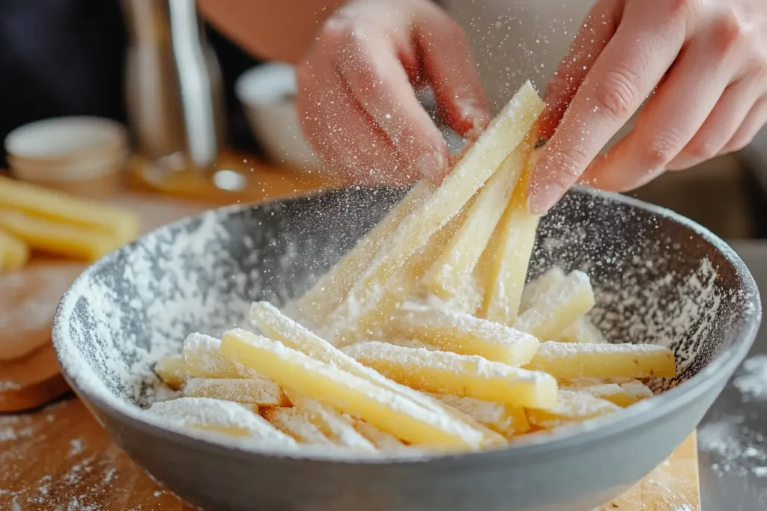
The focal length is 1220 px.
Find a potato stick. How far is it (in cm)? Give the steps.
Location: (347, 393)
Opposite edges: (223, 339), (481, 447)
Size in pixels = sqrt((481 - 223)^2 + (447 - 339)^2) = 280 px
Physical size ≈ 9.0 cm
Distance = focal length * physical size / size in pixels = 1220 * 9.0 / 280 = 39.2 cm
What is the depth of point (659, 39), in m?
0.449
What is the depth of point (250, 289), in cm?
55.8
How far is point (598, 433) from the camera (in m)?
0.358
